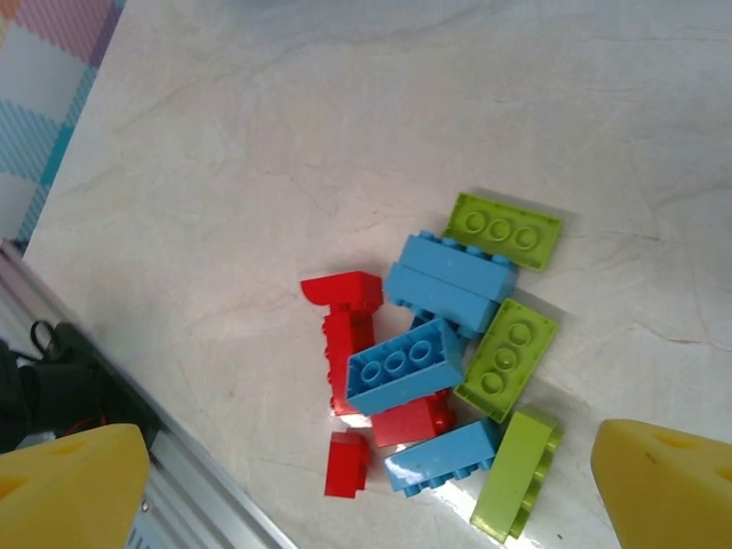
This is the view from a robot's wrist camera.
Does dragging the lime green lego at (504, 229) leftward take it away from the middle of the image? No.
Which should a helper touch first if told to work through the objects from left to right in this photo, the red lego at (349, 456) or the lime green lego at (504, 229)? The red lego.
